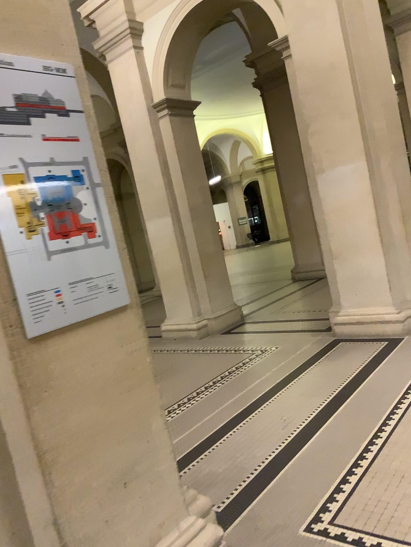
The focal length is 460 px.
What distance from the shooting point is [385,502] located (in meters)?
2.08

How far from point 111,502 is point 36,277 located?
0.83 metres

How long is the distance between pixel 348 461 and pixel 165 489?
1.15 m

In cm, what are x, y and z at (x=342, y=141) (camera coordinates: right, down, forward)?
(135, -124, 447)

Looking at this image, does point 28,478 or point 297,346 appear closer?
point 28,478

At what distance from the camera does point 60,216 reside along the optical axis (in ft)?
5.11

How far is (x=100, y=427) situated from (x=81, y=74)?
1.30 metres

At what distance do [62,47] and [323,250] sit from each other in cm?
371

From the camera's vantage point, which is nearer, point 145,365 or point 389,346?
point 145,365

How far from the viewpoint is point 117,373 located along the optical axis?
1674 millimetres

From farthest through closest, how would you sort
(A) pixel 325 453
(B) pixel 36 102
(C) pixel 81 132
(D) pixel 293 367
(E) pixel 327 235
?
(E) pixel 327 235 > (D) pixel 293 367 > (A) pixel 325 453 > (C) pixel 81 132 > (B) pixel 36 102

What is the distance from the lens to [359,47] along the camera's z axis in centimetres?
443

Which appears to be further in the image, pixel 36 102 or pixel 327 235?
pixel 327 235

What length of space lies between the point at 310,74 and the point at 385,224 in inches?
65.3

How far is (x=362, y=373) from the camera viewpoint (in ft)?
12.0

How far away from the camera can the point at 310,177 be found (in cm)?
482

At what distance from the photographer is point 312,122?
4.62 m

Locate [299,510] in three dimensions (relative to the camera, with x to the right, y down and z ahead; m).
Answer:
(0.45, 1.15, 2.15)

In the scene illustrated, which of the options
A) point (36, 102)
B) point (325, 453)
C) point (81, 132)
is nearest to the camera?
point (36, 102)

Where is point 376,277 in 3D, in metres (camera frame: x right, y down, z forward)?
(1.70, 0.10, 4.51)

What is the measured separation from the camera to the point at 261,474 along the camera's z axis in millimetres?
2510

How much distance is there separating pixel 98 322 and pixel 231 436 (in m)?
1.81

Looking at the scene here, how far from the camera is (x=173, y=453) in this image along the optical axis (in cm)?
294
